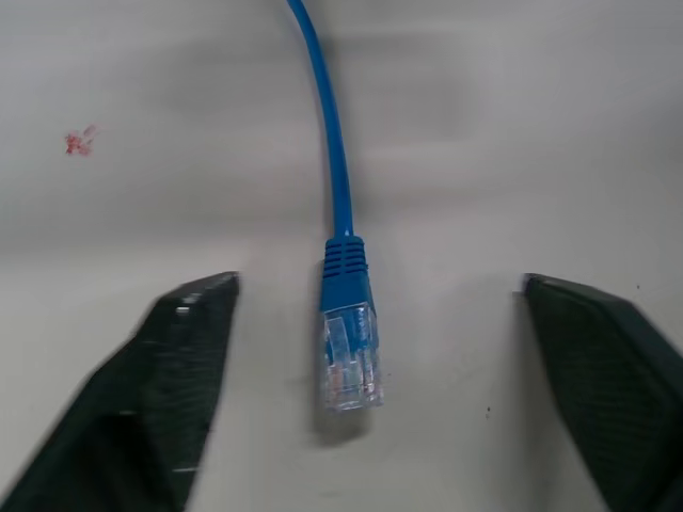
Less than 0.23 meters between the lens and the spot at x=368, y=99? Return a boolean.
True
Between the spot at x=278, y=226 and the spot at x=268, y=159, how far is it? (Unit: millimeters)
~20 millimeters
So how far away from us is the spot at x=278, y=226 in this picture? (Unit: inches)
It's 4.3 inches away.
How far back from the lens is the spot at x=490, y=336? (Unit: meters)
Around 0.099 meters.
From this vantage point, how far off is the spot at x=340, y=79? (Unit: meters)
0.125 meters.
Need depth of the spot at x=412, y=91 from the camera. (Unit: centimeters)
12.3 centimeters, roughly.
